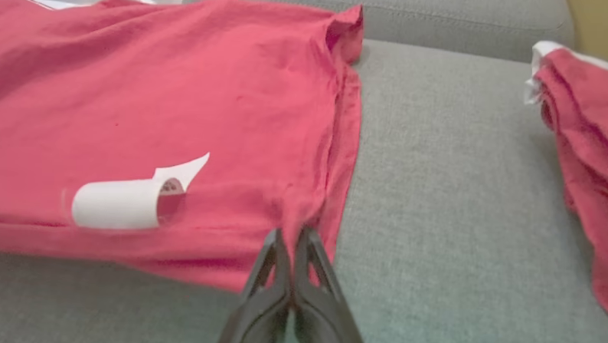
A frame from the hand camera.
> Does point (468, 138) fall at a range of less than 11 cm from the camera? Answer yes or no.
no
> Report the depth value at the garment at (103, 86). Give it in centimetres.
Close to 24.1 cm.
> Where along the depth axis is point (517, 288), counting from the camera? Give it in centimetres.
About 15.8 cm.
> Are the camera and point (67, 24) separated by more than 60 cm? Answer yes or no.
no
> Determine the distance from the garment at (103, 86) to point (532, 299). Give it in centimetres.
Around 26.3 cm, point to point.
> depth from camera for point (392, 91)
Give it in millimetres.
Approximately 268 mm.
